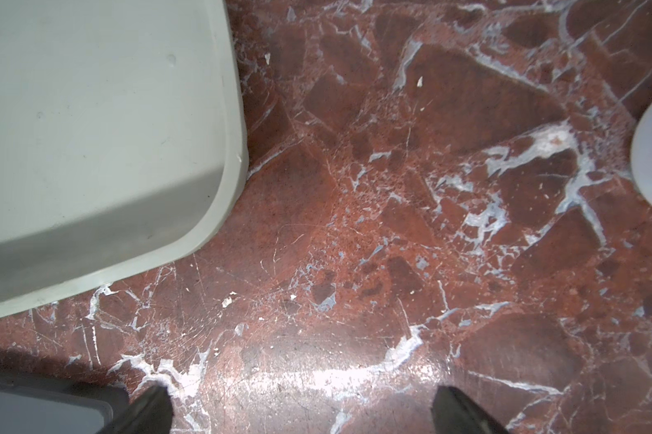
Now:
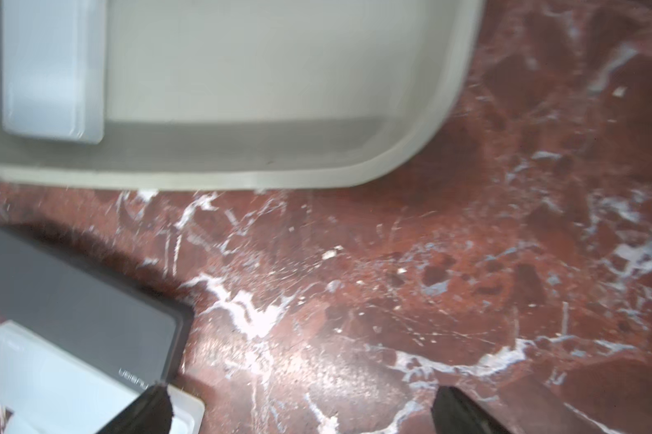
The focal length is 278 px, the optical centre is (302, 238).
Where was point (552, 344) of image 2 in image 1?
[440, 321]
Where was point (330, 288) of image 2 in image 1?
[237, 332]
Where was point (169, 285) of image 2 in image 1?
[99, 375]
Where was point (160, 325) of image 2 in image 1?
[90, 419]
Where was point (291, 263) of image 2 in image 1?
[197, 320]
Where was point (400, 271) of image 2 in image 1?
[292, 297]
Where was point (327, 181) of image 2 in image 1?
[161, 258]
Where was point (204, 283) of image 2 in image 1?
[128, 363]
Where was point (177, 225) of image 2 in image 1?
[87, 317]
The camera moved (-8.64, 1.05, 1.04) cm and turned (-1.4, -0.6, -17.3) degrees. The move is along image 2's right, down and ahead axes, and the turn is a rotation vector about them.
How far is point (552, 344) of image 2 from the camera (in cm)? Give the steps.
Match in image 1: (440, 321)
Lens distortion: small, but non-square pixels can throw off triangulation
Depth ≈ 18.2 cm
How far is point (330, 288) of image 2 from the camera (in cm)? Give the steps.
Match in image 1: (237, 332)
Lens distortion: small
Corrected for the turn = (237, 332) rotated by (1.4, 0.6, 17.3) degrees = (217, 302)
Disparity in x = 217 - 330 = -113 px
Pixels from centre = 217 - 302 = -85 px
Depth = (focal length * move right - pixels from centre * move ahead) / disparity = (278 * (-8.64) - (-85) * 1.04) / (-113) = (-2401.92 - (-88.4)) / (-113) = -2313.52 / (-113) = 20.5 cm
